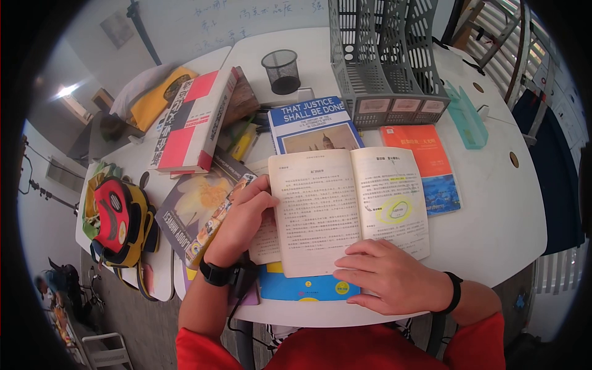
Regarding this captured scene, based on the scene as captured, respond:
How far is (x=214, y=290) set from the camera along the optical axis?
25.3cm

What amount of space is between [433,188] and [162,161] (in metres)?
0.570

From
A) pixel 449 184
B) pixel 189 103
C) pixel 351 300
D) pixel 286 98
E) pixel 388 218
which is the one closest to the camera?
pixel 351 300

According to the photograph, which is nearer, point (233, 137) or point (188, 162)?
point (188, 162)

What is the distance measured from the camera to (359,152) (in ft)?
1.010

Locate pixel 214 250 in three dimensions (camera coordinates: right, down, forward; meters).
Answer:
(-0.136, 0.090, 0.251)

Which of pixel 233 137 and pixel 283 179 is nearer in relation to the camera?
pixel 283 179

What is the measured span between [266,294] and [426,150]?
0.442 m

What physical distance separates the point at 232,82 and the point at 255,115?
0.354 feet

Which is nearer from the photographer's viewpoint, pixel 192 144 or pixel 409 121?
pixel 192 144

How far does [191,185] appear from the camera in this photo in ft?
1.078

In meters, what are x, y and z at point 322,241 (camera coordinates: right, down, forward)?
(0.027, 0.082, 0.296)

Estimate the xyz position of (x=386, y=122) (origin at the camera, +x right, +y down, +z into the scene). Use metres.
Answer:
(0.182, -0.152, 0.377)

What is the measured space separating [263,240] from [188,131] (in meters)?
0.267

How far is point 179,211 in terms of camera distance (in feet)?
1.023

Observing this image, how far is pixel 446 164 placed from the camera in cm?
33.1

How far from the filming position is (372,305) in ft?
0.728

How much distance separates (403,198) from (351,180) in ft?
0.323

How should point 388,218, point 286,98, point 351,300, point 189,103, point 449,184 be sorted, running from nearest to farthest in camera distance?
point 351,300, point 388,218, point 449,184, point 189,103, point 286,98

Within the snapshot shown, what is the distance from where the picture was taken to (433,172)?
0.332 meters

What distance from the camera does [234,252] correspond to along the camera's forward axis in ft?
0.852

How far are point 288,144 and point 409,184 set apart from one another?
23.7 cm

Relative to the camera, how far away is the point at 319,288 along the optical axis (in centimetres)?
29.5
